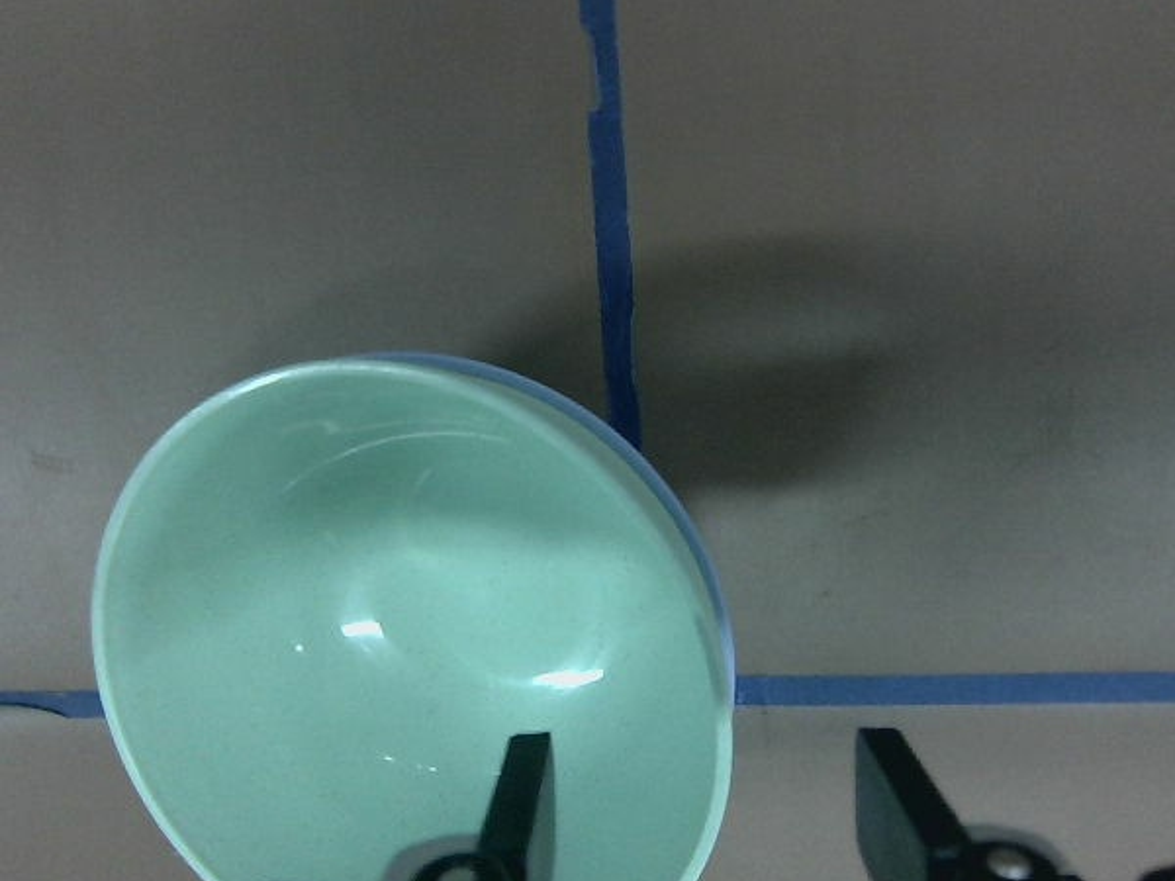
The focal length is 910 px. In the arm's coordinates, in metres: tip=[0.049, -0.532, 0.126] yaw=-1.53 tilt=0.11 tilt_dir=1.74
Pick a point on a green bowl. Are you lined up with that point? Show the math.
Green bowl: at (384, 566)
Where the gripper would land: (710, 682)
Error right in the image ≈ -0.100 m
Error up in the image ≈ 0.010 m
Image right, in the arm's axes = (cos(yaw), sin(yaw)) = (cos(-1.53), sin(-1.53)) = (0.041, -0.999)
Image up, in the arm's axes = (-sin(yaw), cos(yaw)) = (0.999, 0.041)
Move = error right × image right + error up × image up = -0.100 × (0.041, -0.999) + 0.010 × (0.999, 0.041) = (0.006, 0.100) m
Goal = tip + move = (0.049, -0.532) + (0.006, 0.100) = (0.055, -0.432) m
Length of the move = √(0.006² + 0.100²) = 0.100 m
Lined up (within 0.02 m)? 0.100 ≥ 0.02, so no
